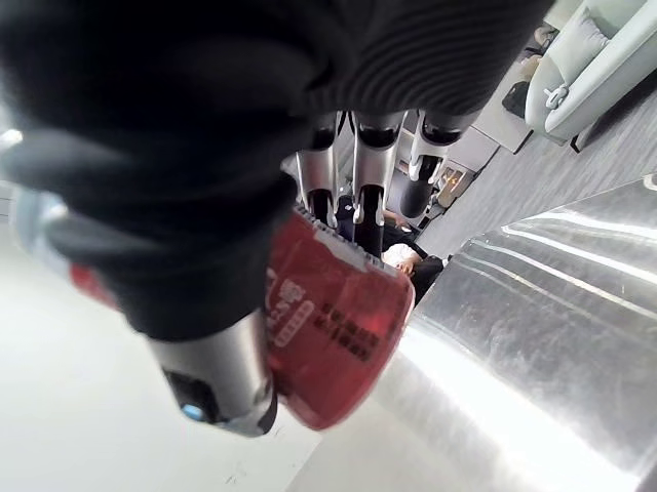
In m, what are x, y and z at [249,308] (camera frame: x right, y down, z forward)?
(-0.016, 0.011, 0.069)

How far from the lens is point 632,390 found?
0.173 m

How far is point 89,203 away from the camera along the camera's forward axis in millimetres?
51

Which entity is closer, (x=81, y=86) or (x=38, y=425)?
(x=81, y=86)

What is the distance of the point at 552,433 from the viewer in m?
0.204

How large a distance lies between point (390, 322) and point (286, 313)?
0.104 feet

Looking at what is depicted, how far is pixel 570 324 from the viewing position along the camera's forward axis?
0.244 meters

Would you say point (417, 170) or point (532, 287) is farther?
point (532, 287)

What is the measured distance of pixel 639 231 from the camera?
0.236 meters

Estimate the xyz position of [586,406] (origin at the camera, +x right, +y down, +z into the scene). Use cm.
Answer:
(16.8, 9.3, 19.4)

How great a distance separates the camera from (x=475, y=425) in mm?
270

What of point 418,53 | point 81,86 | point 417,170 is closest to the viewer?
point 81,86

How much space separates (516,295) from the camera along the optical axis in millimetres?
330

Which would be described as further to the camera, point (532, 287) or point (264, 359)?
point (532, 287)

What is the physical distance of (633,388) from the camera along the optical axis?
17.3 cm

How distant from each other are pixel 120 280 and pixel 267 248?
0.027 m

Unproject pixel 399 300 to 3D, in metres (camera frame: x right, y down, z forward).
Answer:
(0.025, 0.013, 0.098)

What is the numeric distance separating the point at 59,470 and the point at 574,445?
110.1 centimetres

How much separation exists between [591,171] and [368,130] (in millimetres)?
2410

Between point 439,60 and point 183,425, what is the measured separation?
127.8cm

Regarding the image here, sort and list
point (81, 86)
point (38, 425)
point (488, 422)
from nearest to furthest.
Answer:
point (81, 86) < point (488, 422) < point (38, 425)

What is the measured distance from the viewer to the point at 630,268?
0.224 meters

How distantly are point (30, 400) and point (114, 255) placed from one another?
1.200 meters
